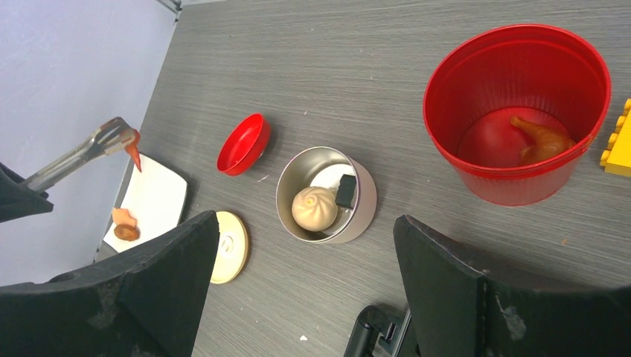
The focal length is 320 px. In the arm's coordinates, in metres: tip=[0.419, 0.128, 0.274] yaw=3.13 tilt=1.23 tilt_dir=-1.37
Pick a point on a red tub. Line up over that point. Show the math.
Red tub: pixel (527, 71)
Going straight down, the gripper lands at: (427, 256)
Offset right in the picture: about 0.115 m
Offset up in the picture: about 0.136 m
Picture right, in the arm's axes = (cos(yaw), sin(yaw)) = (cos(3.13), sin(3.13)) = (-1.000, 0.012)
Picture up, in the arm's axes = (-sin(yaw), cos(yaw)) = (-0.012, -1.000)
Move = offset right * picture right + offset up * picture up = 0.115 * (-1.000, 0.012) + 0.136 * (-0.012, -1.000) = (-0.117, -0.135) m
New position = tip + move = (0.419, 0.128) + (-0.117, -0.135) = (0.302, -0.007) m
Length of the move = sqrt((-0.117)^2 + (-0.135)^2) = 0.179 m
Lined up before moving (within 0.02 m)? 0.179 >= 0.02, so no
